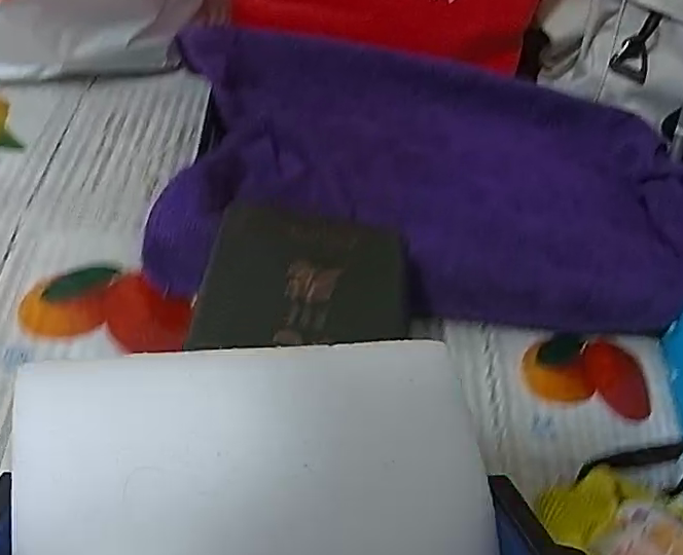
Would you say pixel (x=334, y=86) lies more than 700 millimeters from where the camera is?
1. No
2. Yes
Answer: 1. No
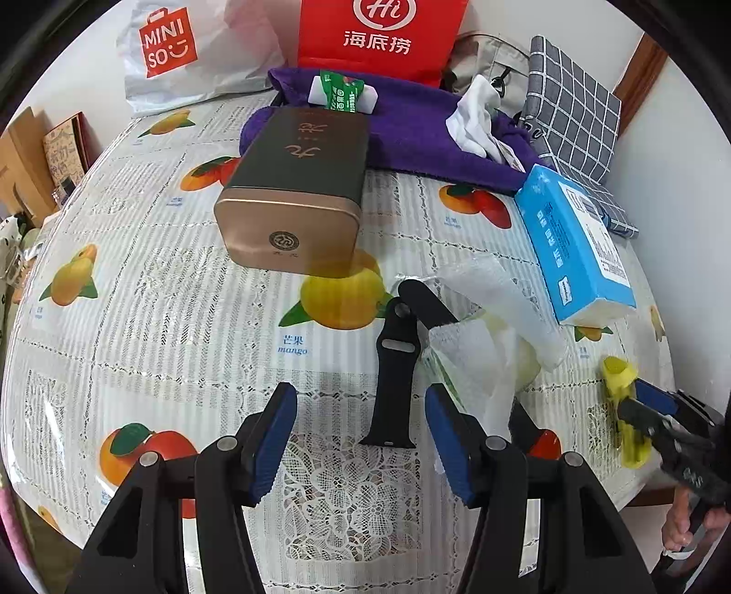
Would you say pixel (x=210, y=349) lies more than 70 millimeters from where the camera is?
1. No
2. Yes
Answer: 2. Yes
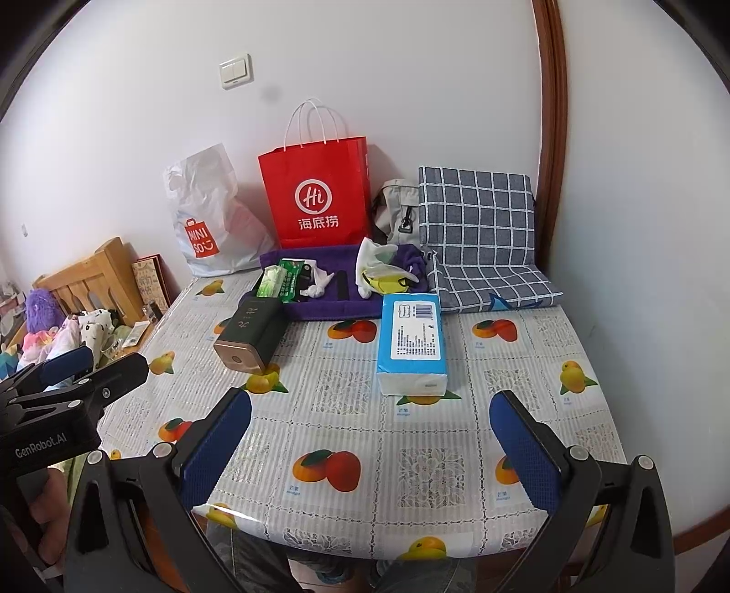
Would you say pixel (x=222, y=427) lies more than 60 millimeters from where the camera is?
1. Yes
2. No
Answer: 1. Yes
